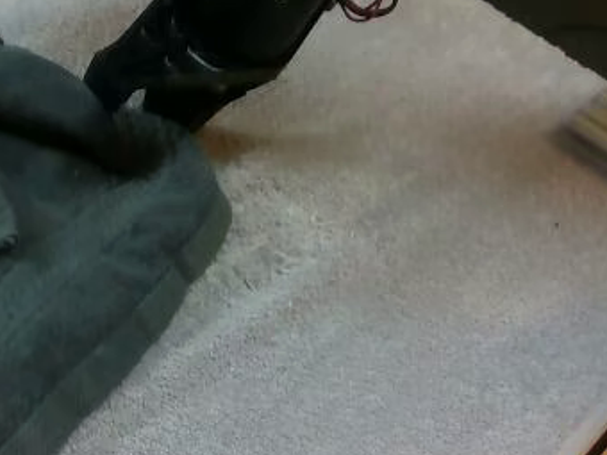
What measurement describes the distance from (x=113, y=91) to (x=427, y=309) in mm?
168

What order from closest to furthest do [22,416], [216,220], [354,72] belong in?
[22,416]
[216,220]
[354,72]

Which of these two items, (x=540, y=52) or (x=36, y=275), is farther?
(x=540, y=52)

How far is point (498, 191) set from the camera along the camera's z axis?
0.560 meters

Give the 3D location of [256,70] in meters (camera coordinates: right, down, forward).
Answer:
(-0.020, -0.066, 0.457)

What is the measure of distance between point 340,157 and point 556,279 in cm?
11.9

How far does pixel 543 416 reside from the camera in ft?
1.519

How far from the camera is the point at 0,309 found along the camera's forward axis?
0.413m

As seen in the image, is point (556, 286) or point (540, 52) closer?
point (556, 286)

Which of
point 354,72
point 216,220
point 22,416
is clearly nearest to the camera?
point 22,416

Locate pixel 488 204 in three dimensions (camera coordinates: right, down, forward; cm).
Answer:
(9.2, -1.1, 55.1)

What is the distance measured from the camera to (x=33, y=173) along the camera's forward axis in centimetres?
46.3

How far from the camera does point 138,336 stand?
1.400 ft

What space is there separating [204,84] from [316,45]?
151 millimetres

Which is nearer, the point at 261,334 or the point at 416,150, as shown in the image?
the point at 261,334

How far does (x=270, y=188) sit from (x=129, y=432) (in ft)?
0.508

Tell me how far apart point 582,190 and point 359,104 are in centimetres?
12.5

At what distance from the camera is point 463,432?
0.445 metres

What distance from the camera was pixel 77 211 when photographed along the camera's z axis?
456 millimetres

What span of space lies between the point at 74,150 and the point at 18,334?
103 mm

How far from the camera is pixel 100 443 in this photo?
39.4 cm

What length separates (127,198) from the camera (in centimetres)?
46.9

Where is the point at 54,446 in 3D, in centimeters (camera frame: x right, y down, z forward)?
(-9.0, 7.9, 38.6)
